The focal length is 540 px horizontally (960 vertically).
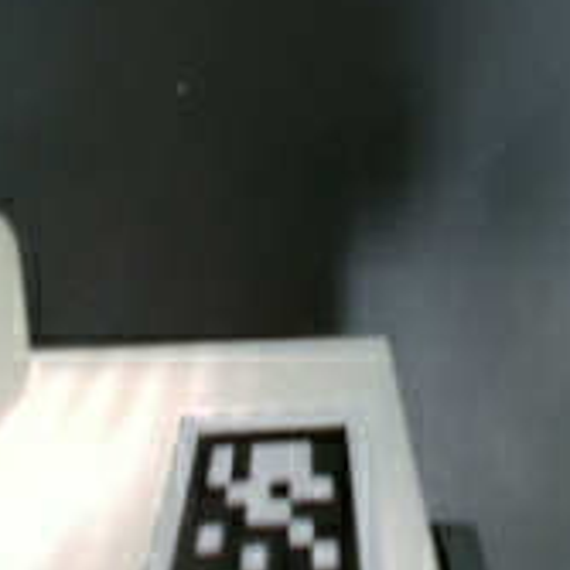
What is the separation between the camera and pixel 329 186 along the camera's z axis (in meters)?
0.10

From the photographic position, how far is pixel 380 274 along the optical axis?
105 mm

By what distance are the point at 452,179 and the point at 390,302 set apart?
0.059 feet

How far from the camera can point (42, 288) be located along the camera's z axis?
10.8 centimetres

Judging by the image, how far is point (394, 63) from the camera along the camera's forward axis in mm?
97

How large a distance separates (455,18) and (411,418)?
0.04m

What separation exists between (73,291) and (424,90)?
0.231 feet

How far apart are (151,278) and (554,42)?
0.08 meters

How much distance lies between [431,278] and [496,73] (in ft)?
0.08

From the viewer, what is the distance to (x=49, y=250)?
4.18 inches

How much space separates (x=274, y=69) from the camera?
0.10 meters

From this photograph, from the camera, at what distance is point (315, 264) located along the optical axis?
10.5 cm

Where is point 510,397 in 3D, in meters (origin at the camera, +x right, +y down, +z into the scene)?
(0.046, 0.013, 0.109)

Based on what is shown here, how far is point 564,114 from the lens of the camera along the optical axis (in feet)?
0.32

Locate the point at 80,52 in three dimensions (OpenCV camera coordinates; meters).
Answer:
(-0.036, -0.023, 0.099)

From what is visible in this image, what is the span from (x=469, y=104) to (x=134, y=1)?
0.201 ft

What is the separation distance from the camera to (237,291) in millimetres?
107

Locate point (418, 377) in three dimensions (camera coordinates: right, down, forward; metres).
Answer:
(0.027, 0.011, 0.109)
